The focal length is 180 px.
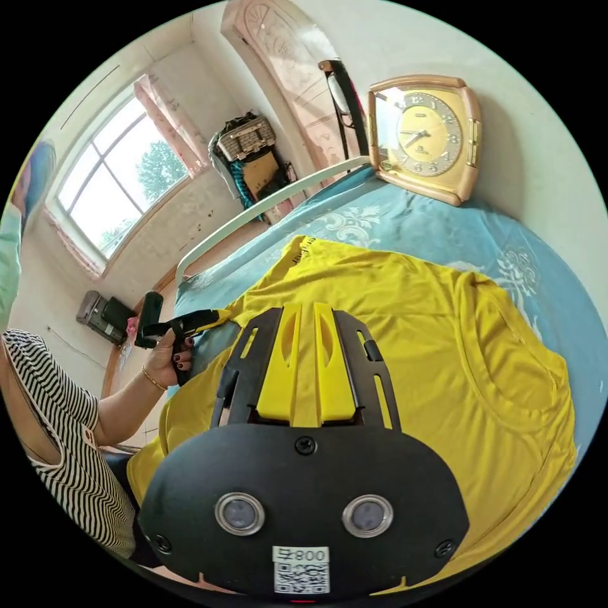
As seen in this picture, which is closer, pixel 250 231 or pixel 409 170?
pixel 409 170

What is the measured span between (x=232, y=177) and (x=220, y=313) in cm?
204.8

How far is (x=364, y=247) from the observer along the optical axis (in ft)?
1.243

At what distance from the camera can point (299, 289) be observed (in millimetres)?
354

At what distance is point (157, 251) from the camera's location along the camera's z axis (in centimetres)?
224.8

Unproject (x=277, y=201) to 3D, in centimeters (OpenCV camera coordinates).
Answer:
(-8.6, -36.0, 53.4)

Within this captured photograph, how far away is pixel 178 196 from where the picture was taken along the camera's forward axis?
188.6 cm

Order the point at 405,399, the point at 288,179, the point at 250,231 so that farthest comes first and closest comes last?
1. the point at 250,231
2. the point at 288,179
3. the point at 405,399

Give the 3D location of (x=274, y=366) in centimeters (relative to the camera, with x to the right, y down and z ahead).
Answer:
(-1.3, 2.6, 7.5)

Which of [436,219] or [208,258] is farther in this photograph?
[208,258]

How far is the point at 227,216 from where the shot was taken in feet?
7.915

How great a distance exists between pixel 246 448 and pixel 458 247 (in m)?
0.444

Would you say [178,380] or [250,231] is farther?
[250,231]

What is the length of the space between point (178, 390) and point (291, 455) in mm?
390

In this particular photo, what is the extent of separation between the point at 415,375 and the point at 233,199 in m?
2.931

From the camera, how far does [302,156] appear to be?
1.301 metres

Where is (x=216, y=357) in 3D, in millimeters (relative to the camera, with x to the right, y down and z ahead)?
(-168, 96, 311)

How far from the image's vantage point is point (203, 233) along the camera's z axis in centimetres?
243.2

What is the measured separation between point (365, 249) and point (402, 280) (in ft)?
0.369

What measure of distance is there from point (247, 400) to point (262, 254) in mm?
505

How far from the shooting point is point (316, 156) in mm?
1208

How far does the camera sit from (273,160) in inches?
62.10

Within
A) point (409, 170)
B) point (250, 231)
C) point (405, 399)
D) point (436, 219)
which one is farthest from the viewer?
point (250, 231)
